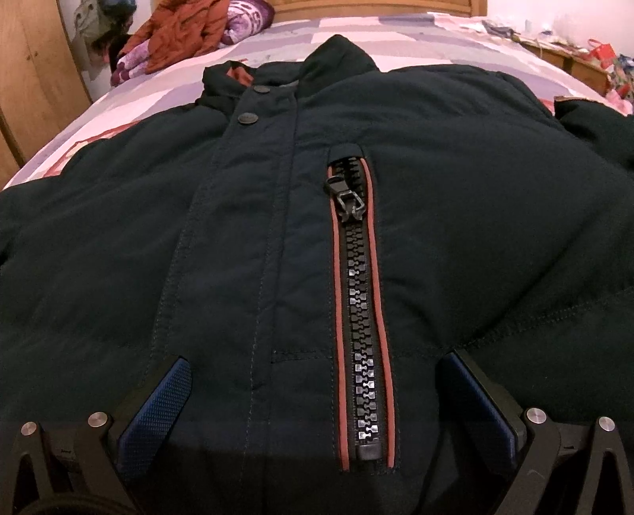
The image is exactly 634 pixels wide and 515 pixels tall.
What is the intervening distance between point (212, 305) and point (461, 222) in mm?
131

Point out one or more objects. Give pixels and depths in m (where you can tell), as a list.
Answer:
- headboard (371, 6)
- jacket (455, 190): 0.115 m
- bed (415, 42)

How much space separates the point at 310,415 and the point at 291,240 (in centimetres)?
8.6

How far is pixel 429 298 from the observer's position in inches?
4.08

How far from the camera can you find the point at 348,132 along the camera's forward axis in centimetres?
15.6

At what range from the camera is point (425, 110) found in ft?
0.485

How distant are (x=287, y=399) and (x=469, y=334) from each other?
8.6 centimetres

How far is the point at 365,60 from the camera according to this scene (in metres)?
0.204

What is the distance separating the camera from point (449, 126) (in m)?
0.134

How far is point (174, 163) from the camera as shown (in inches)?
7.00

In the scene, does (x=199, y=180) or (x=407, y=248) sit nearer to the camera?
(x=407, y=248)

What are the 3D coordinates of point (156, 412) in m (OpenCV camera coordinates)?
(-0.057, 0.055, 0.066)

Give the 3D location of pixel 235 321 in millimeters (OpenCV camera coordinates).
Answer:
(-38, 29, 113)

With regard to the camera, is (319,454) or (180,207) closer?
(319,454)

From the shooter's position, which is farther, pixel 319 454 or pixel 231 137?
pixel 231 137

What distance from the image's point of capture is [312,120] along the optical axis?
176 mm

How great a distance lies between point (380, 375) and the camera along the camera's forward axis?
92 millimetres
